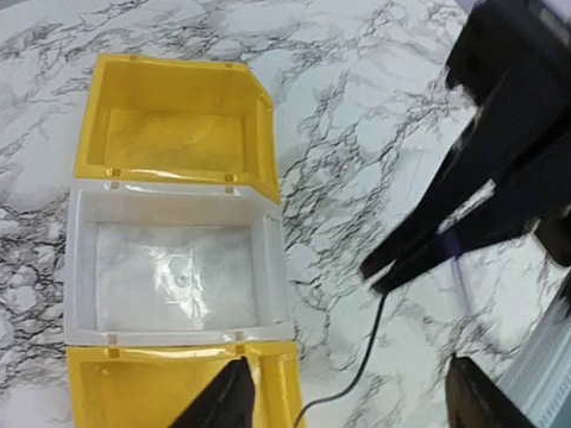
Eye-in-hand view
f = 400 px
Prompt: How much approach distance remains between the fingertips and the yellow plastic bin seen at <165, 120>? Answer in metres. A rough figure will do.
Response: ~0.30 metres

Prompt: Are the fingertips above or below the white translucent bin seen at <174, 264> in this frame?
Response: below

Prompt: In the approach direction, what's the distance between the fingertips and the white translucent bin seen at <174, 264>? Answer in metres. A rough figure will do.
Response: ~0.20 metres

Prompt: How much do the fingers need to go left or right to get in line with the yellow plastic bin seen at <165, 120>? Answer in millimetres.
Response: left by 185 millimetres

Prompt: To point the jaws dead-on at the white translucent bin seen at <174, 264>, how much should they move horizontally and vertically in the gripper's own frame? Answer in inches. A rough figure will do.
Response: left by 6 inches, then down by 5 inches

